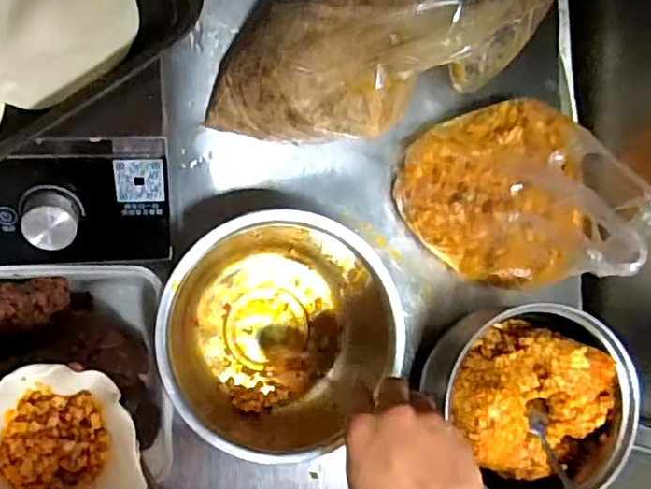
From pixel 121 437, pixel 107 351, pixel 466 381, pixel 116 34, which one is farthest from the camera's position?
pixel 466 381

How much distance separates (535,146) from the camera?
635 mm

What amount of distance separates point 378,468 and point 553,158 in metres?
0.35

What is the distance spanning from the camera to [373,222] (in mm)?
653

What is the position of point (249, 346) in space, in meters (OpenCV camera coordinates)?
(-0.074, 0.100, 0.606)

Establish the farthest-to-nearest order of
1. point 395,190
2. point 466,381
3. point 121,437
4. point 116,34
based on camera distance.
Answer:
point 395,190 > point 466,381 > point 116,34 > point 121,437

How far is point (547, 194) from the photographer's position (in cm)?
62.7

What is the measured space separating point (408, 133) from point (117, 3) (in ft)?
1.10

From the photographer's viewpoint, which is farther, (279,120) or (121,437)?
(279,120)

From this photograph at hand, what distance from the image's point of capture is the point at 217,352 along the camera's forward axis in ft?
1.95

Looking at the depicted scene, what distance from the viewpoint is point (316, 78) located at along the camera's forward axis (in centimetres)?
55.5

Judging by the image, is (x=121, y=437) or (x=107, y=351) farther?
(x=107, y=351)

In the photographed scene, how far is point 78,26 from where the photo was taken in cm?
39.8

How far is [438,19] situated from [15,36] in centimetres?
32.3

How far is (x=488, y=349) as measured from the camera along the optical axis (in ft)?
2.09

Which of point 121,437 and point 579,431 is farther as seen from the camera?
point 579,431

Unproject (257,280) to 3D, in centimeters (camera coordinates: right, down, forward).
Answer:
(-6.7, 3.6, 61.1)

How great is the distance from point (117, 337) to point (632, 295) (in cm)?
49.5

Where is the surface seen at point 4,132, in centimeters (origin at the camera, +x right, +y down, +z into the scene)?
(-20.1, -7.0, 38.2)

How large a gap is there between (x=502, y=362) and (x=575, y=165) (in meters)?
0.20

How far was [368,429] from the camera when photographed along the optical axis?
0.42 meters

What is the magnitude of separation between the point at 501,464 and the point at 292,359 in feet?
0.71

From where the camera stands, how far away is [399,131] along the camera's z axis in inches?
25.62
